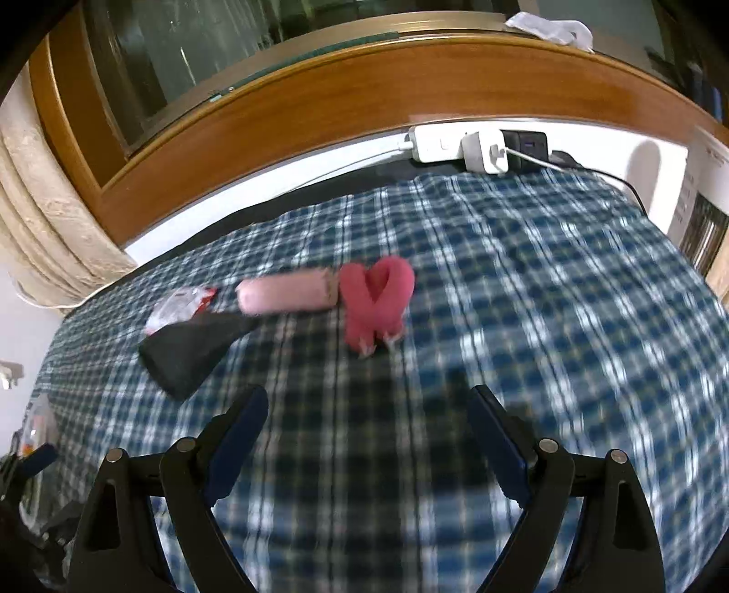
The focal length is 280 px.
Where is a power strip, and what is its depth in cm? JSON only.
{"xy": [437, 143], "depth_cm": 26.2}
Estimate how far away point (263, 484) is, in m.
0.116
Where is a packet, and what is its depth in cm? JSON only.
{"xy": [175, 308], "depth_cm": 20.0}
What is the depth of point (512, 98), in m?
0.234
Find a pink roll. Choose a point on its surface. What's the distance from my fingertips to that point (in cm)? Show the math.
Where the fingertips would meet: at (367, 386), depth ≈ 12.9 cm
Pink roll: at (287, 296), depth ≈ 18.0 cm
Ahead = object depth - fingertip depth = 18.0 - 12.9 = 5.1 cm
Right of the fingertips ≈ -5.3 cm
Down from the fingertips ≈ -4.5 cm
Distance = sqrt(ahead^2 + right^2 + down^2) = sqrt(5.1^2 + (-5.3)^2 + (-4.5)^2) = 8.6 cm
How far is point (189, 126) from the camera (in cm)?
24.1
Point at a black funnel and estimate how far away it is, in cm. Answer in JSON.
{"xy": [191, 349], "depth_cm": 15.0}
